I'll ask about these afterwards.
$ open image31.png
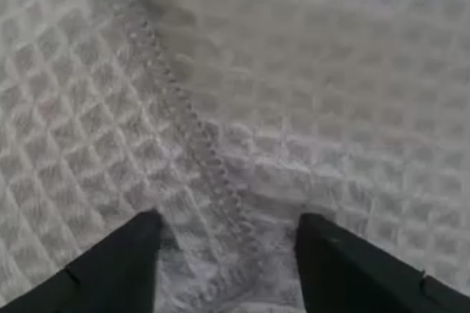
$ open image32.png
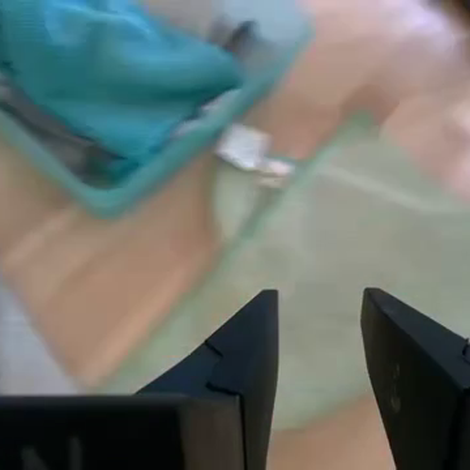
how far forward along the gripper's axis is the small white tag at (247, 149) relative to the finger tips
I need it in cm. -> 29.2 cm
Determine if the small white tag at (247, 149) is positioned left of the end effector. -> Yep
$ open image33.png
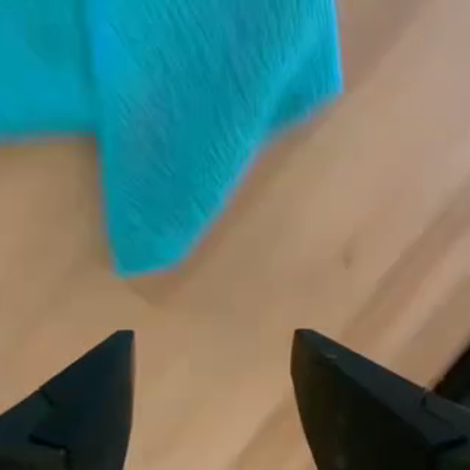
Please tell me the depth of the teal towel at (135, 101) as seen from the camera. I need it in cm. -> 18.0 cm
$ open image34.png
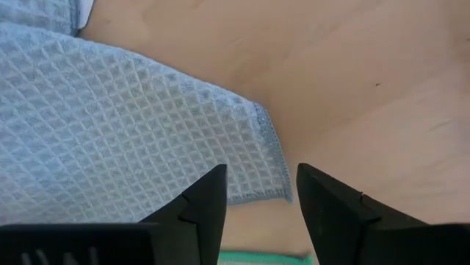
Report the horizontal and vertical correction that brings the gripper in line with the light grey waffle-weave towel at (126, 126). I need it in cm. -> 7.3 cm to the left / 1.4 cm up
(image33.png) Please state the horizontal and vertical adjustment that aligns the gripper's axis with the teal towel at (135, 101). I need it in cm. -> 2.4 cm to the left / 5.3 cm up
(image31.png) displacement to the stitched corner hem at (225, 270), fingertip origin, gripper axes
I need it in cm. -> 0.1 cm to the left / 0.6 cm down / 0.5 cm back
